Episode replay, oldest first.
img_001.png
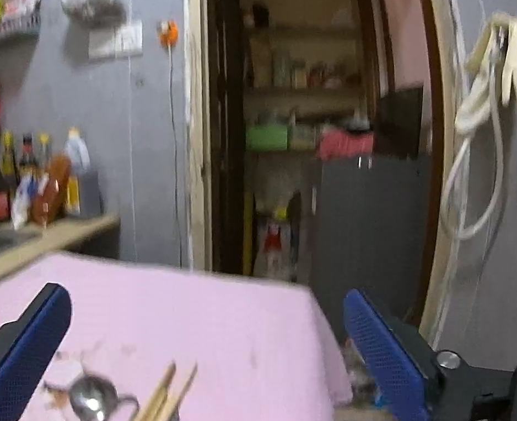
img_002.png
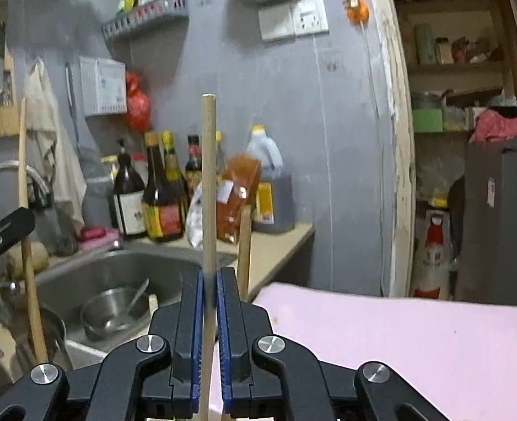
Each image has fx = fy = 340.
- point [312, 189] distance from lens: 0.83 m
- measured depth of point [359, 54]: 0.70 m
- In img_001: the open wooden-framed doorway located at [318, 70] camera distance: 2.01 m
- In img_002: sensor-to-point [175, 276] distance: 0.73 m
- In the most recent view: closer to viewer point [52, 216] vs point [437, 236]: point [52, 216]
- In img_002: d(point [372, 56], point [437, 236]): 1.20 m
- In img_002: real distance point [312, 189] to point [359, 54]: 0.34 m
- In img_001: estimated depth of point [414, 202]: 1.21 m
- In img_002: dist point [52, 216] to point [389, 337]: 0.77 m
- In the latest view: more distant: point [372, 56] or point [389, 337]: point [372, 56]
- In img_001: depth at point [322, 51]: 2.01 m
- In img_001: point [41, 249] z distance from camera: 0.60 m
